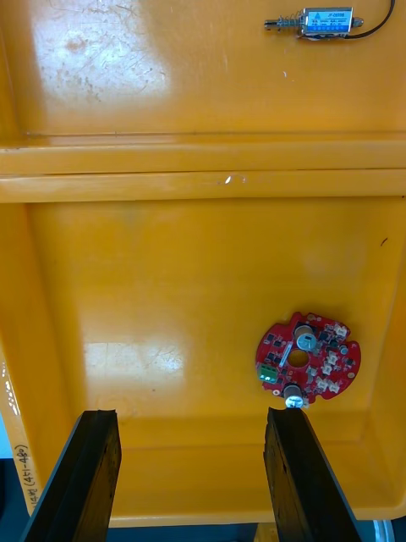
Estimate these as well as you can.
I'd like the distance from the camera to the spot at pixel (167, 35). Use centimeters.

21.6 cm

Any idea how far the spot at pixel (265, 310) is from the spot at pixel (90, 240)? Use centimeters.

15.8 cm

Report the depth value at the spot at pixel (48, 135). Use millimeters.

237 mm

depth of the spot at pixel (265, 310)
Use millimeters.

289 mm

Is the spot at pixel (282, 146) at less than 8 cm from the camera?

no

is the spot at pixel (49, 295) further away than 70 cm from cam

no

